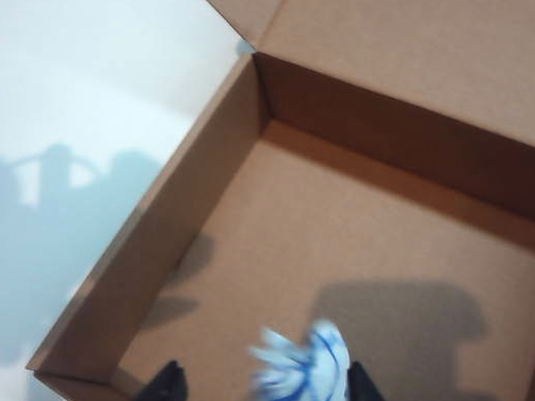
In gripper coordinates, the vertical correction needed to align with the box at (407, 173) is 5 centimeters down.
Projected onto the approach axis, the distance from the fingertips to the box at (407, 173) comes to 19 centimeters.
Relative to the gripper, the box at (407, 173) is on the right.
